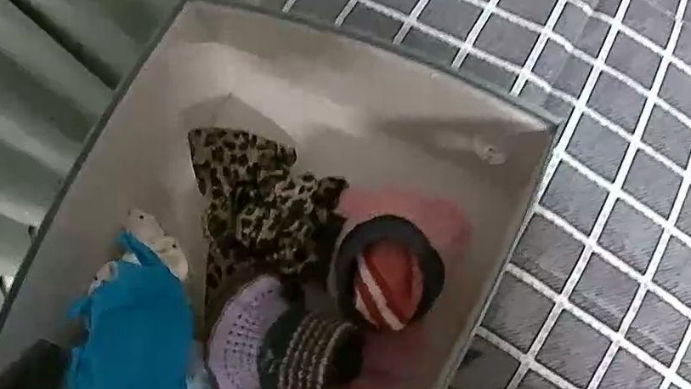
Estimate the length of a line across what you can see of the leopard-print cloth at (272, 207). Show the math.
True span ≈ 8.0 cm
Endpoints: (265, 137), (280, 278)
Span in the image = √((280 − 265)² + (278 − 137)²) = 142 px
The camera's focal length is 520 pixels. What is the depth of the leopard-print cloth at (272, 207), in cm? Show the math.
Distance from the camera = focal length × true span ÷ span in the image = 520 × 8.0 ÷ 142 = 29.3 cm
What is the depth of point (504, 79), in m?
0.304
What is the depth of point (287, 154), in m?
0.298
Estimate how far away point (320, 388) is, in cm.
22.3
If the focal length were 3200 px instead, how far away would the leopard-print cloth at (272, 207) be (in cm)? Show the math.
Distance from the camera = focal length × true span ÷ span in the image = 3200 × 8.0 ÷ 142 = 180.3 cm
